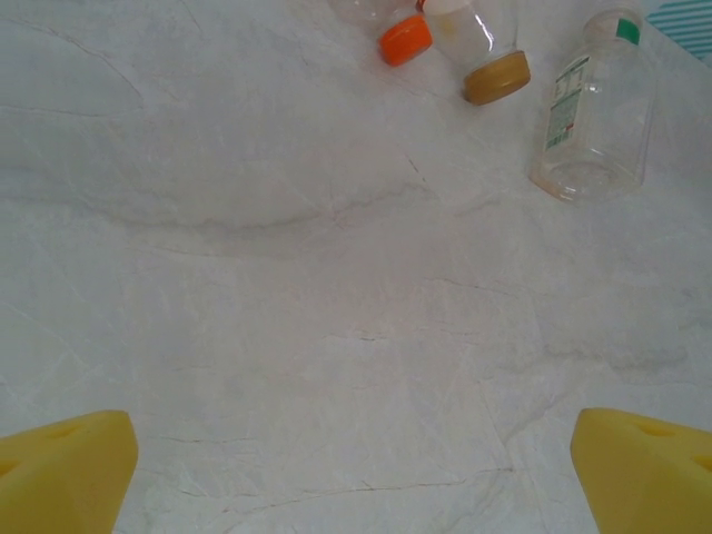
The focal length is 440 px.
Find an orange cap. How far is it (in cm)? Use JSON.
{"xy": [408, 38], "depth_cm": 26.2}
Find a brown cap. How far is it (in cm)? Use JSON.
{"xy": [503, 77], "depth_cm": 27.3}
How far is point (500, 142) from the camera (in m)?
0.314
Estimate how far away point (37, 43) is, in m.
0.208
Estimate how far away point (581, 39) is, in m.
0.346
